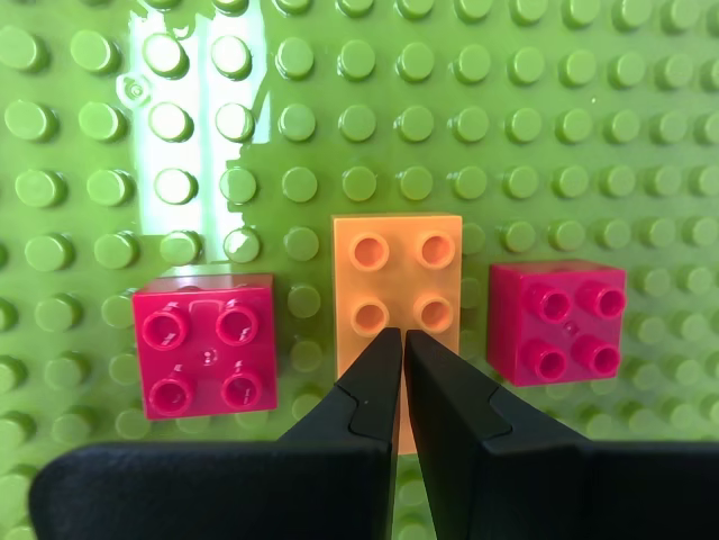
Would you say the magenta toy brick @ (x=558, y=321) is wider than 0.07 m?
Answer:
no
